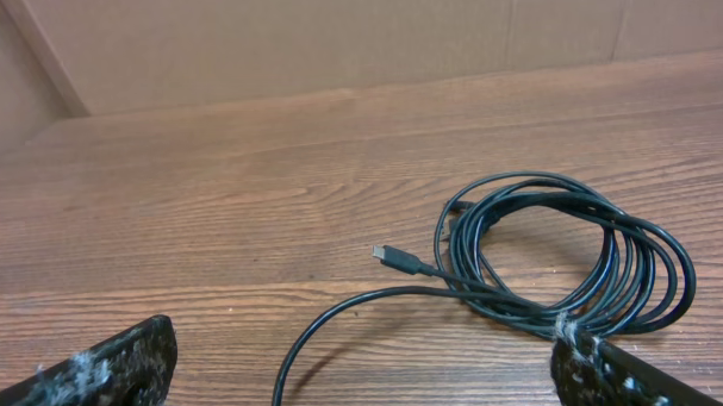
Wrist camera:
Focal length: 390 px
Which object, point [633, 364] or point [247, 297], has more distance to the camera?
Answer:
point [247, 297]
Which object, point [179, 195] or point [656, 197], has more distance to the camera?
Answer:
point [179, 195]
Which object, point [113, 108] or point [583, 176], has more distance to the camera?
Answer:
point [113, 108]
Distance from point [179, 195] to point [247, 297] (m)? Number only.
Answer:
0.183
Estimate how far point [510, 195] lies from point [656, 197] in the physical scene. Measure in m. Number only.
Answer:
0.138
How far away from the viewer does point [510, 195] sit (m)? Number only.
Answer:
0.279
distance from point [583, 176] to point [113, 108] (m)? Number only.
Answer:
0.687
